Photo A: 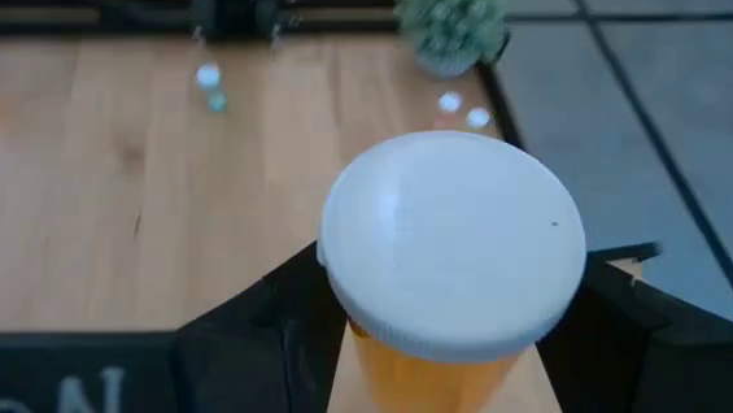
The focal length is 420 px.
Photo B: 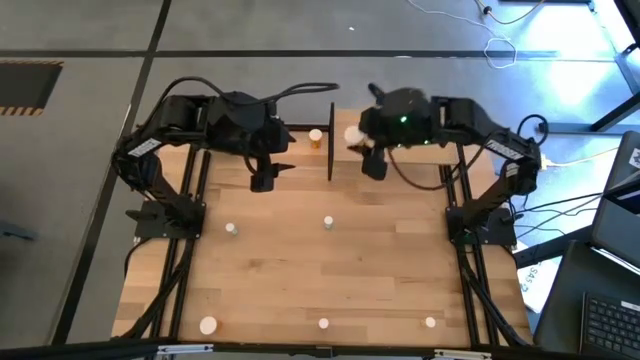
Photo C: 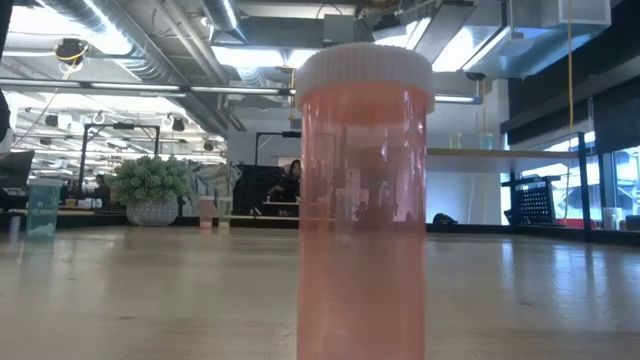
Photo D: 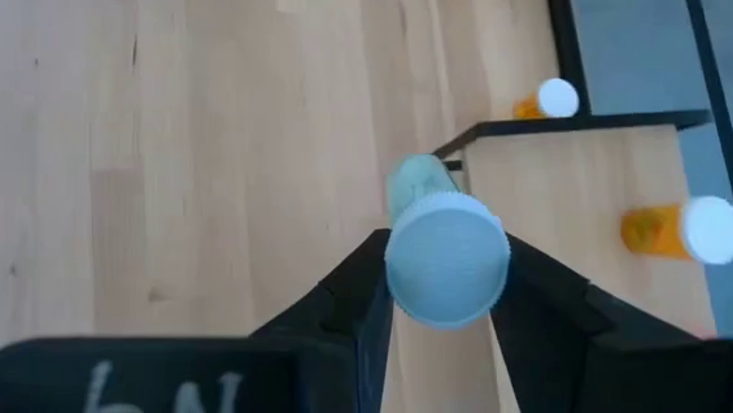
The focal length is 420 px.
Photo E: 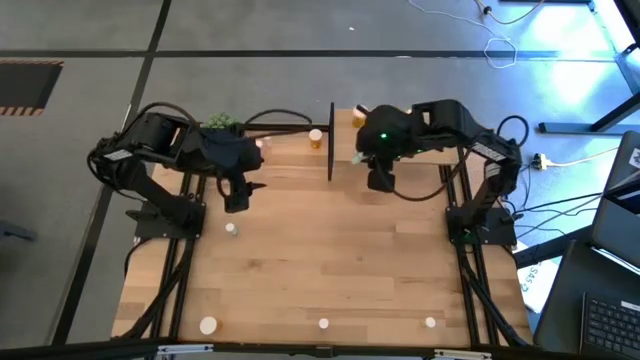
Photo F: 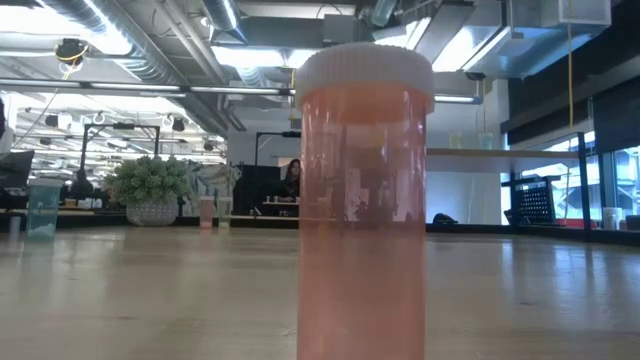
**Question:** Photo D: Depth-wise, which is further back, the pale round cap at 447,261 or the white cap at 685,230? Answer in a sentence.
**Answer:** Comparing how far the pale round cap at 447,261 and the white cap at 685,230 are from the camera, the farther is the white cap.

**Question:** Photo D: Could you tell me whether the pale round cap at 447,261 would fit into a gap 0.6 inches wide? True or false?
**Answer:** False

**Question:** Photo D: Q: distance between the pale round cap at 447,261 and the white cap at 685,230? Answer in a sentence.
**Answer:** The distance from the pale round cap at 447,261 to the white cap at 685,230 is 11.0 inches.

